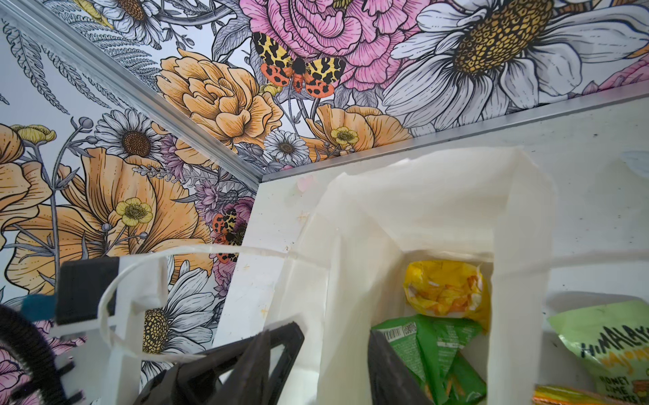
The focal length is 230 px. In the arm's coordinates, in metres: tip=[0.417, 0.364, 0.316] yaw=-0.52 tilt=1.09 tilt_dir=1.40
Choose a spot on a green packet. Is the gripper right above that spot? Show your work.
Green packet: at (436, 350)
Where the gripper would land: (425, 347)
Offset right in the picture ≈ 0.010 m
Offset up in the picture ≈ -0.003 m
Picture right, in the arm's axes = (cos(yaw), sin(yaw)) = (cos(-0.52), sin(-0.52)) = (0.868, -0.497)
Picture up, in the arm's axes = (-sin(yaw), cos(yaw)) = (0.497, 0.868)
Move = offset right × picture right + offset up × picture up = 0.010 × (0.868, -0.497) + (-0.003) × (0.497, 0.868) = (0.007, -0.008) m
Target = tip + move = (0.417, 0.364) + (0.007, -0.008) = (0.424, 0.356) m
Length of the move = √(0.007² + (-0.008)²) = 0.011 m
Lined up (within 0.02 m)? 0.011 < 0.02, so yes
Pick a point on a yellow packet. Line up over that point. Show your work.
Yellow packet: at (442, 287)
Where the gripper would land: (425, 347)
Offset right in the picture ≈ 0.032 m
Offset up in the picture ≈ 0.059 m
Picture right, in the arm's axes = (cos(yaw), sin(yaw)) = (cos(-0.52), sin(-0.52)) = (0.868, -0.497)
Picture up, in the arm's axes = (-sin(yaw), cos(yaw)) = (0.497, 0.868)
Move = offset right × picture right + offset up × picture up = 0.032 × (0.868, -0.497) + 0.059 × (0.497, 0.868) = (0.057, 0.035) m
Target = tip + move = (0.417, 0.364) + (0.057, 0.035) = (0.474, 0.399) m
Length of the move = √(0.057² + 0.035²) = 0.067 m
Lined up before the move (within 0.02 m)? 0.067 ≥ 0.02, so no
